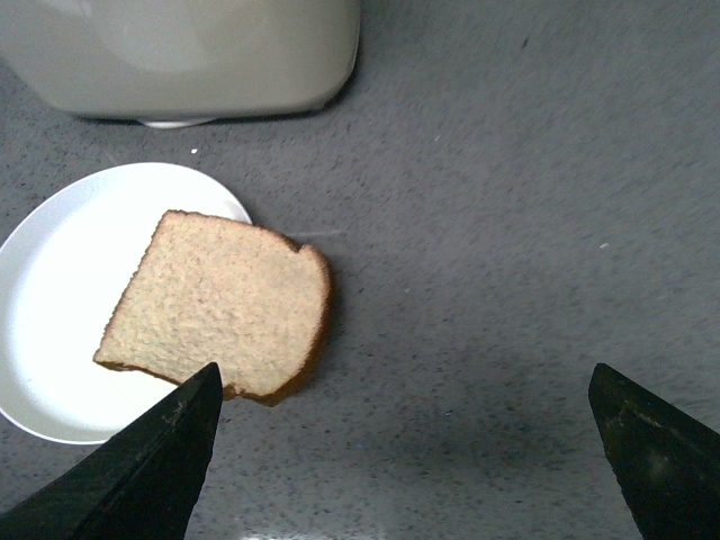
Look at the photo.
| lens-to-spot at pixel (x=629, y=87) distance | 0.332 meters. |
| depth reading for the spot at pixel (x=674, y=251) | 0.278 meters. |
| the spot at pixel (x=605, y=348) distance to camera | 0.259 meters. |
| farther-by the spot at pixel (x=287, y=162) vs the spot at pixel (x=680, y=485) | 0.255 meters. |
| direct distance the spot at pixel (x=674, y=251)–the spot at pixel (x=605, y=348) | 0.081 meters. |
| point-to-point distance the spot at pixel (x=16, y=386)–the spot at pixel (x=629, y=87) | 0.464 meters. |
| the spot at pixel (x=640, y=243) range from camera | 0.282 meters. |
